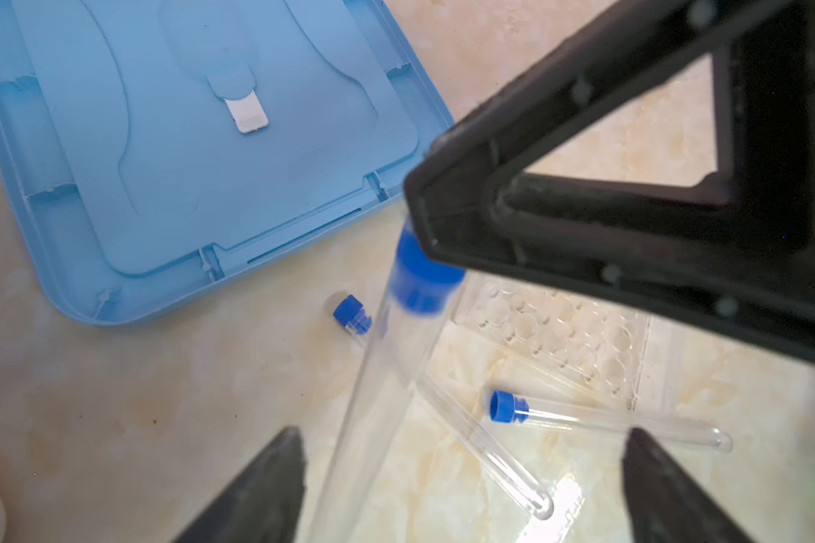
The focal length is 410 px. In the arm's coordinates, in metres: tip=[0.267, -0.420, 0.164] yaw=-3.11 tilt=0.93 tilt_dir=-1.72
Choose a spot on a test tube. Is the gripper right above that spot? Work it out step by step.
Test tube: pixel (509, 409)
Spot straight below the gripper: (392, 436)
Error right in the image: about 0.064 m
Error up in the image: about 0.012 m
Image right, in the arm's axes = (cos(yaw), sin(yaw)) = (cos(-3.11), sin(-3.11)) = (-1.000, -0.032)
Image up, in the arm's axes = (-sin(yaw), cos(yaw)) = (0.032, -1.000)
Move = error right * image right + error up * image up = 0.064 * (-1.000, -0.032) + 0.012 * (0.032, -1.000) = (-0.064, -0.014) m
Goal = tip + move = (0.267, -0.420) + (-0.064, -0.014) = (0.203, -0.434) m
Distance to move = sqrt((-0.064)^2 + (-0.014)^2) = 0.066 m
Lined up (within 0.02 m)? 0.066 >= 0.02, so no
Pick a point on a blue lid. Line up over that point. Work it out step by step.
Blue lid: pixel (211, 103)
Spot straight below the gripper: (392, 436)
Error right in the image: about -0.129 m
Error up in the image: about 0.185 m
Image right, in the arm's axes = (cos(yaw), sin(yaw)) = (cos(-3.11), sin(-3.11)) = (-1.000, -0.032)
Image up, in the arm's axes = (-sin(yaw), cos(yaw)) = (0.032, -1.000)
Move = error right * image right + error up * image up = -0.129 * (-1.000, -0.032) + 0.185 * (0.032, -1.000) = (0.135, -0.181) m
Goal = tip + move = (0.267, -0.420) + (0.135, -0.181) = (0.402, -0.601) m
Distance to move = sqrt(0.135^2 + (-0.181)^2) = 0.226 m
Lined up to begin with (within 0.02 m)? 0.226 >= 0.02, so no
